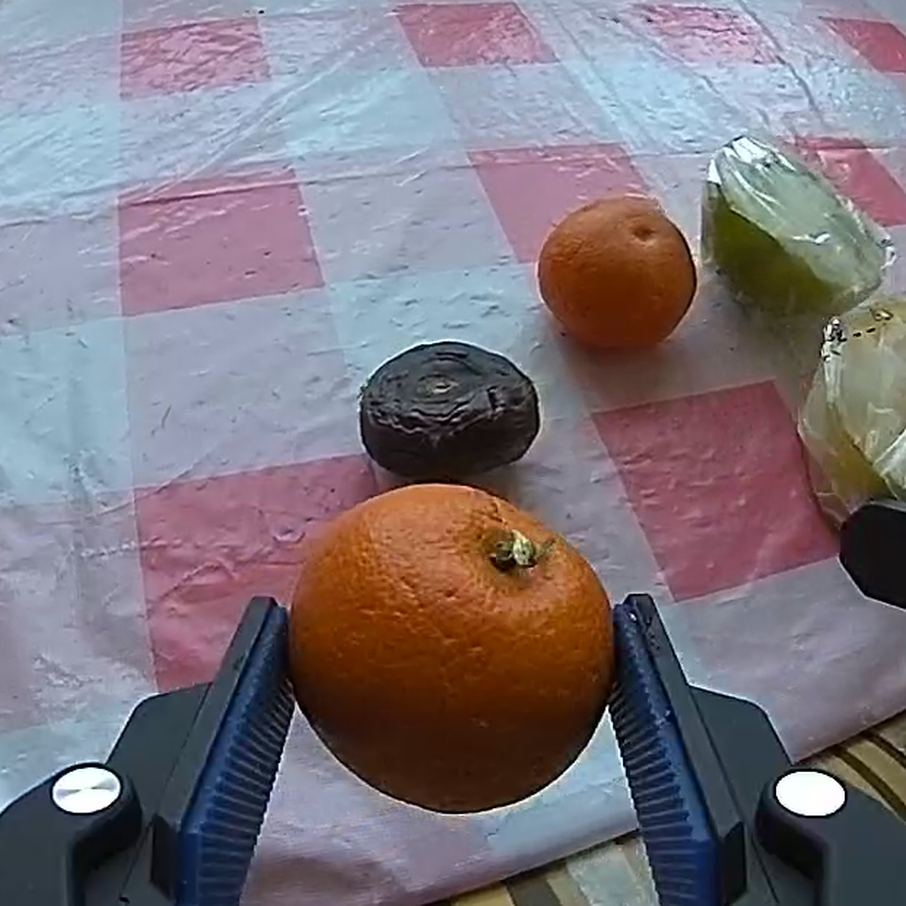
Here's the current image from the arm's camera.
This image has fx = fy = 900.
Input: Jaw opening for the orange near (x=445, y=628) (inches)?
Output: 1.6 in
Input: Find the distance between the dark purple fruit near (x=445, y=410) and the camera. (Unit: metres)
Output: 0.189 m
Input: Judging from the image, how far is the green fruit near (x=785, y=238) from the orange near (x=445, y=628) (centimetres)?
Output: 16.8 cm
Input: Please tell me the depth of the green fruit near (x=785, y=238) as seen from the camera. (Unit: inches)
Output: 8.9 in
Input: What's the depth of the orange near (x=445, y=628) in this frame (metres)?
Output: 0.101 m
